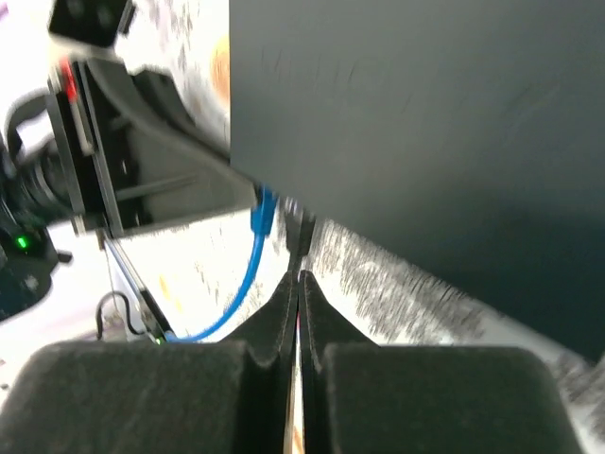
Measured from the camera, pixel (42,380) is 3.2 centimetres away.
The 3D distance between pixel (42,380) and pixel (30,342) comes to 85.0 centimetres.
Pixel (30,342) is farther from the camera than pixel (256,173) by 52.8 centimetres.
